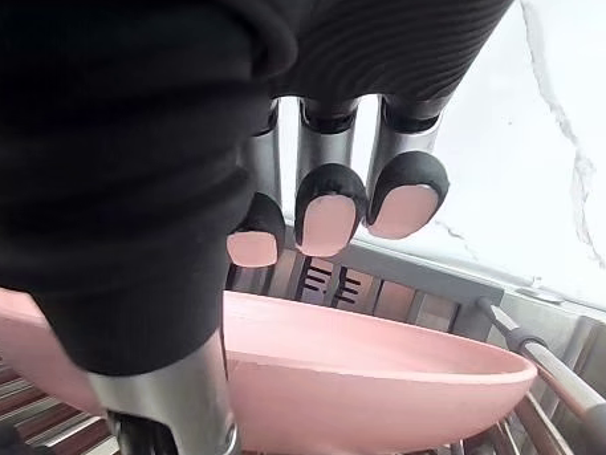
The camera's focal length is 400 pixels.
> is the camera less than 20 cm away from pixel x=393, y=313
no
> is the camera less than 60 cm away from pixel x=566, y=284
yes
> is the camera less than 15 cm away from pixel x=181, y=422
yes
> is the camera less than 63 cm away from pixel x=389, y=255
yes
